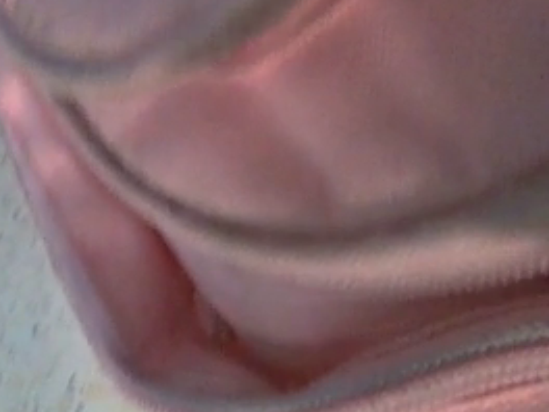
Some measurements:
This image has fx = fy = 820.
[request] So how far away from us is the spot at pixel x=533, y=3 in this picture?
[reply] 8.9 cm.
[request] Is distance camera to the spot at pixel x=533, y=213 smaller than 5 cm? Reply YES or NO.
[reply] NO.
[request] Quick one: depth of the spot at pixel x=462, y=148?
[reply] 9.7 cm.
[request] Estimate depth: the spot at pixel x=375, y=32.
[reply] 10.0 cm.
